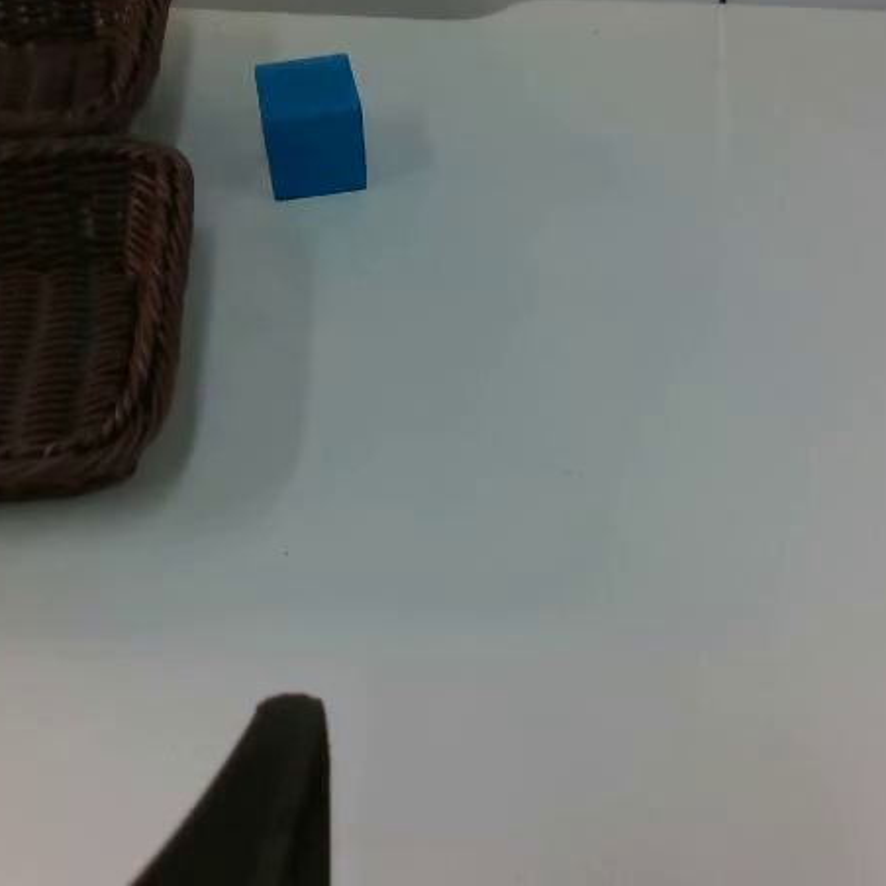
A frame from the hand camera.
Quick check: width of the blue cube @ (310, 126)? 4.9 cm
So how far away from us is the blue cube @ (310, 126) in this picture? 58.4 cm
